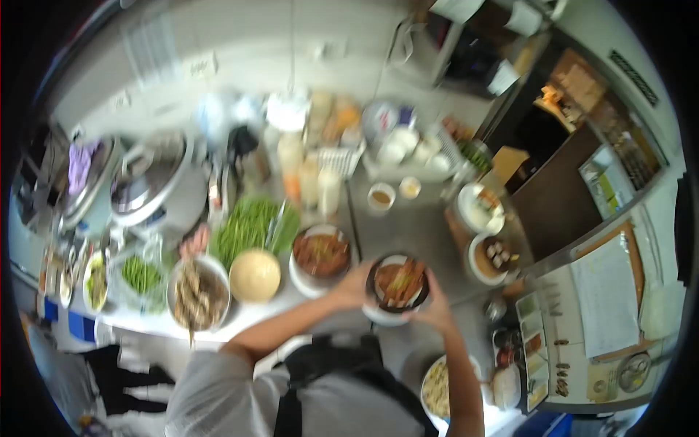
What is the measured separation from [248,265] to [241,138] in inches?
15.00

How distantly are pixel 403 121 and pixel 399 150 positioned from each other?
16.8 cm

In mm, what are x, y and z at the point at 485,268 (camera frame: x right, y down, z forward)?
(449, 134, 647)

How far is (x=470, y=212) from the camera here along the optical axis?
0.769 meters

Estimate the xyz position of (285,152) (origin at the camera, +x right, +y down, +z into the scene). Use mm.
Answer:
(-179, -208, 570)

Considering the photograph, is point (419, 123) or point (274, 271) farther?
point (419, 123)

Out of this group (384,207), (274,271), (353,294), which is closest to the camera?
(353,294)

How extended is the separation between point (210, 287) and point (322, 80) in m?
0.727

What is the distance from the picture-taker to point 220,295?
512 millimetres

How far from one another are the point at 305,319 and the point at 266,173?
1.789ft

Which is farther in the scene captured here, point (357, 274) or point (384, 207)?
point (384, 207)

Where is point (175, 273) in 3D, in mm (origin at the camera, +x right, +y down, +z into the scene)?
(-521, 133, 503)

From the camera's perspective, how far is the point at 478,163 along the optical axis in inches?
33.17

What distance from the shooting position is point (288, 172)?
61.6 cm

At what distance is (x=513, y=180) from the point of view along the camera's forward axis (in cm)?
207.0

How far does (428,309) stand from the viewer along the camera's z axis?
1.532ft

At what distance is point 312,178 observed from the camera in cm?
58.1

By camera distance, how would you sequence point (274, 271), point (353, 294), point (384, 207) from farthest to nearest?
point (384, 207) > point (274, 271) > point (353, 294)

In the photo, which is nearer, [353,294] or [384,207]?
[353,294]

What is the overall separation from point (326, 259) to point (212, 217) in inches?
15.20

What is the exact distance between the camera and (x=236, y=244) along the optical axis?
58.3cm

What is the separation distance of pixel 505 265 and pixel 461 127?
0.605 m

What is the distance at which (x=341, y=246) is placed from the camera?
529 mm
